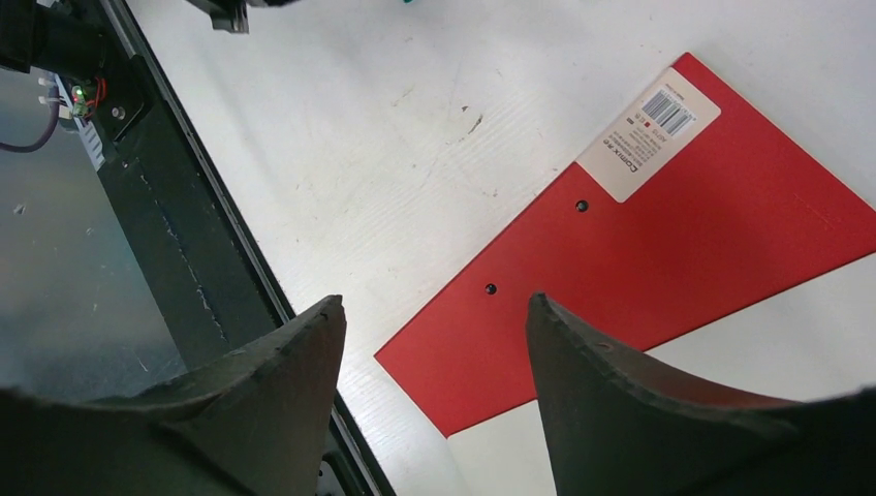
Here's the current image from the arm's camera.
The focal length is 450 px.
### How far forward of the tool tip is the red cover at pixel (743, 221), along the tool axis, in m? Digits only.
0.105

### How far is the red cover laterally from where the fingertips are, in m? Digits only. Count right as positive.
0.187

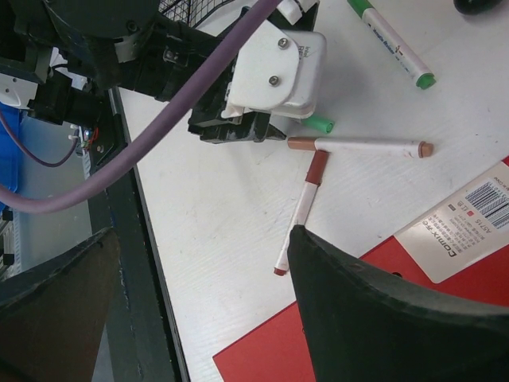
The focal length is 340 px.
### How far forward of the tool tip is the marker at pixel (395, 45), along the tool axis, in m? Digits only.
0.190

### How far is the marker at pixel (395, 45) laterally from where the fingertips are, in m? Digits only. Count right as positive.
0.157

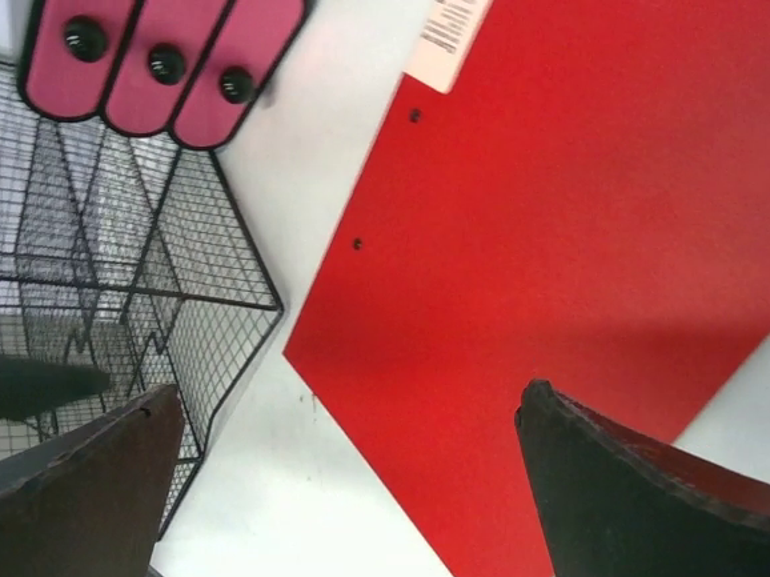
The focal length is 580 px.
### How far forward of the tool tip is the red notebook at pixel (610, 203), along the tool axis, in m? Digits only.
0.118

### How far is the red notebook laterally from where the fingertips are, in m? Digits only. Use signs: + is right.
0.112

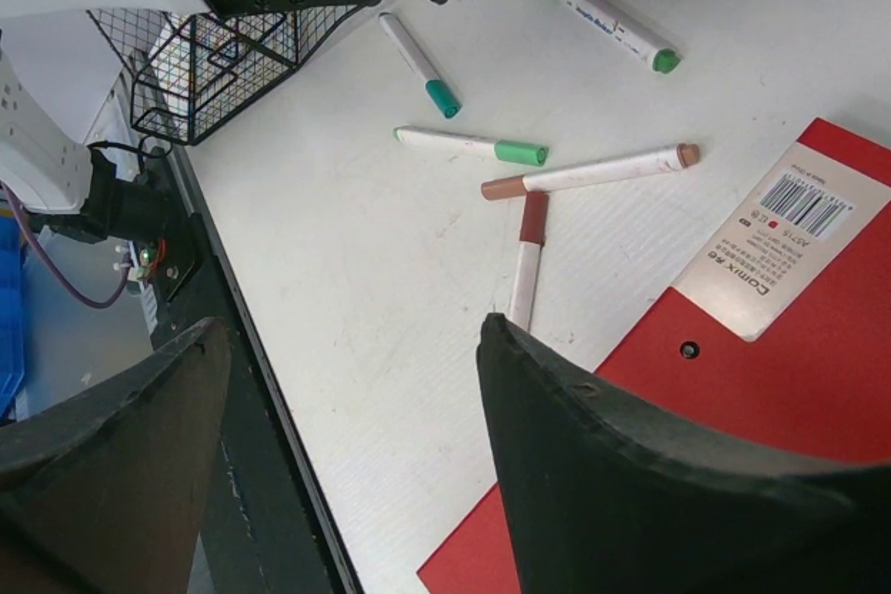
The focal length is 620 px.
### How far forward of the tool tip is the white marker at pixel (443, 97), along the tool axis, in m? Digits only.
0.272

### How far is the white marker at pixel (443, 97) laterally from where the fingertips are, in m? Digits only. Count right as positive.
0.060

